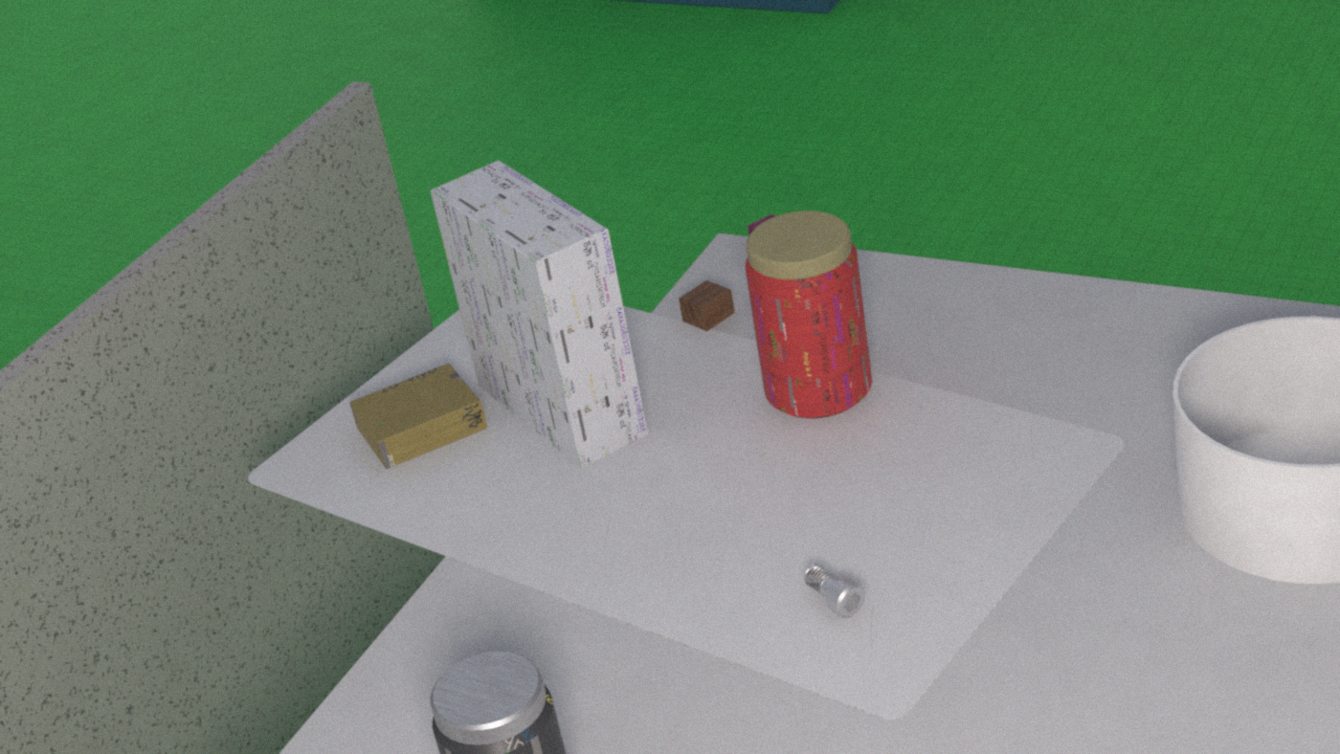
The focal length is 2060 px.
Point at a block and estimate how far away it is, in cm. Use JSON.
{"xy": [706, 305], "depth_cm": 166.1}
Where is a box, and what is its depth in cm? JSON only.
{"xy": [542, 311], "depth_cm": 146.8}
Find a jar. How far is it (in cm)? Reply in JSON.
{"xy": [495, 708], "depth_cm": 114.6}
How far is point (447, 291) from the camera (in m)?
3.473
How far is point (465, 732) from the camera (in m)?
1.140
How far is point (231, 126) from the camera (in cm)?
415.4
